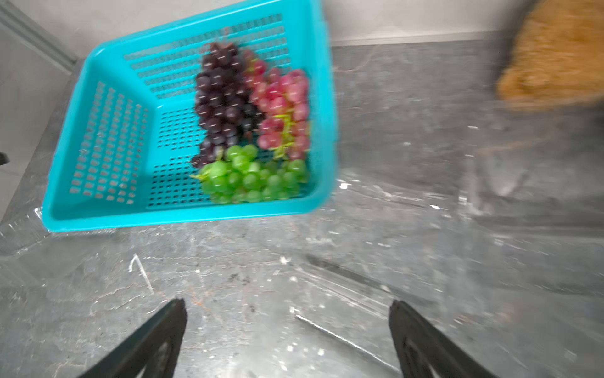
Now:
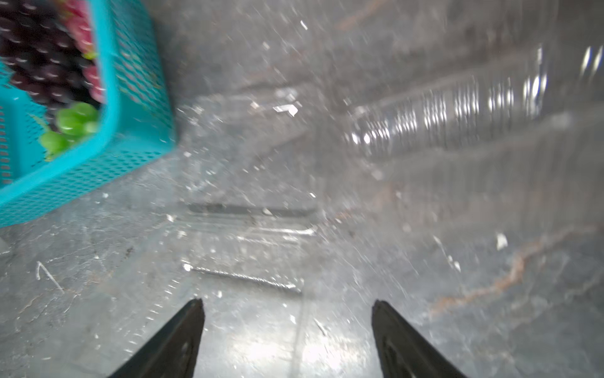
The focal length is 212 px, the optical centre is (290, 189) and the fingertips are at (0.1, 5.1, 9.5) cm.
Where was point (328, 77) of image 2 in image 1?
[462, 188]
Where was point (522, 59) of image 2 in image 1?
out of view
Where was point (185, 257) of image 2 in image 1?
[291, 303]
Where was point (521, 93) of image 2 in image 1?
out of view
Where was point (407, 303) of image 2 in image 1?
out of view
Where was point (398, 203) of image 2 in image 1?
[524, 327]
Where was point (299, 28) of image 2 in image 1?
[439, 140]
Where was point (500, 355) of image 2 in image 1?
out of view
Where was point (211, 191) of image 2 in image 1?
[331, 250]
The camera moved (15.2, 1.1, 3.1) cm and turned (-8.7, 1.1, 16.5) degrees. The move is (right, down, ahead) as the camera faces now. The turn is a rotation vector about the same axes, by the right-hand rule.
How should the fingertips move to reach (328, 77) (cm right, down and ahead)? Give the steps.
Same point in image 1: (462, 188)
Lens distortion: small
Without the rotation = (462, 188) rotated by (8.7, -1.1, -16.5) degrees = (448, 107)
Shift in x = 448 - 328 = 120 px
Pixels from centre = 448 - 290 = 158 px
Depth = (focal length × move right - pixels from centre × move ahead) / shift = (212 × 15.2 - 158 × 3.1) / 120 = (3222.4 - 489.8) / 120 = 2732.6 / 120 = 22.8 cm
Right of the camera ≈ 4.1 cm
Down from the camera ≈ -11.2 cm
Offset = (right, down, depth) - fingertips = (4.1, -11.2, 22.8) - (0.1, 5.1, 9.5) = (4.0, -16.3, 13.3) cm
Between the fingers? no
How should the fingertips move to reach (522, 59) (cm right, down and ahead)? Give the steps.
Same point in image 1: out of view, so can't triangulate
Estimated depth ≈ 18.3 cm
Right of the camera ≈ 20.1 cm
Down from the camera ≈ -10.5 cm
Offset = (right, down, depth) - fingertips = (20.1, -10.5, 18.3) - (0.1, 5.1, 9.5) = (20.0, -15.6, 8.8) cm
Between the fingers? no
